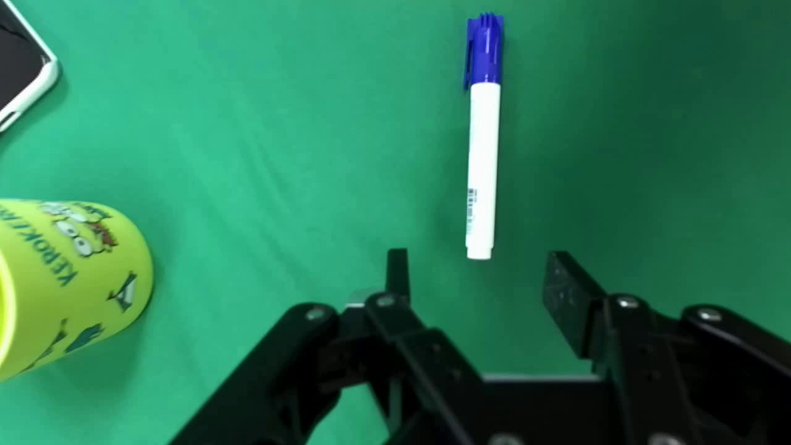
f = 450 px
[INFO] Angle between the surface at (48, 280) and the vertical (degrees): 3
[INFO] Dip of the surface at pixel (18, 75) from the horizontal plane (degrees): 3
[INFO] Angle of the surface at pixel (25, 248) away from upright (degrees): 0
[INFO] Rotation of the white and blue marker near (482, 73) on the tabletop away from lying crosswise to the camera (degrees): 88
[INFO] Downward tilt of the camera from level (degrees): 85
